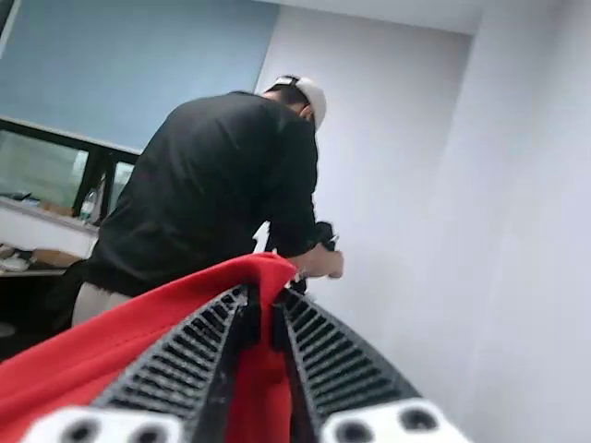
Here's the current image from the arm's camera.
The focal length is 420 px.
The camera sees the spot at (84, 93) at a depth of 2.19 m.
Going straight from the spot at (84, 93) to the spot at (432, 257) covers 1.89 m.
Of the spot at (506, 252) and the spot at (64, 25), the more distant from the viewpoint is the spot at (64, 25).
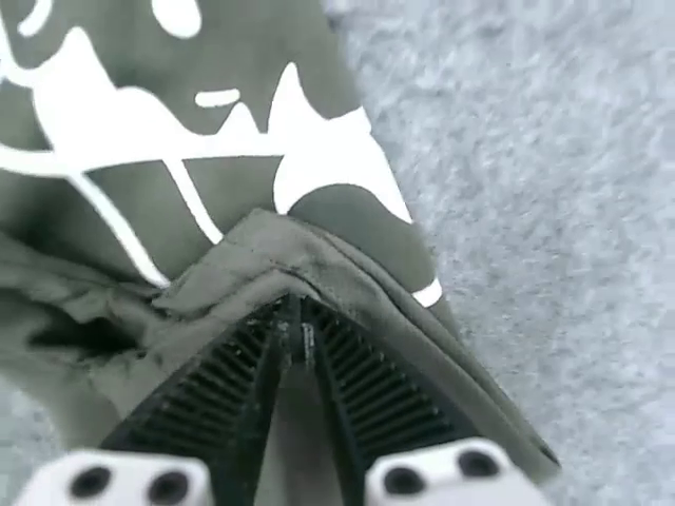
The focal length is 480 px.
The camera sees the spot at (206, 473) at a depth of 0.07 m.
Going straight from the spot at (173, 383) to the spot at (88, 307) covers 0.04 m.
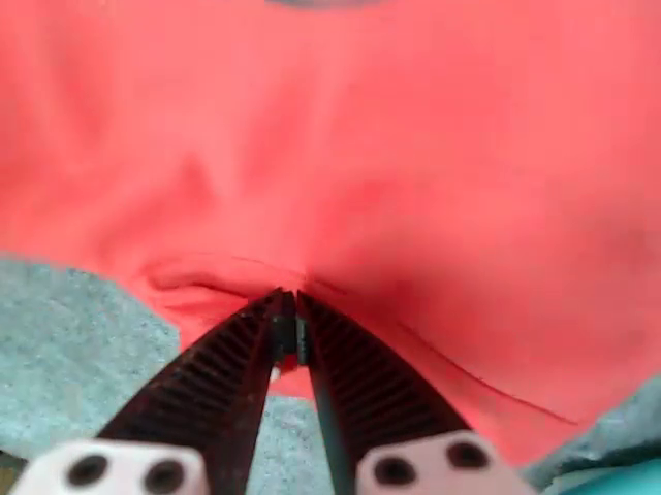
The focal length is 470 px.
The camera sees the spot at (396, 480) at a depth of 0.08 m.
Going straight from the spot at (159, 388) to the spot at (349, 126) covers 0.07 m.
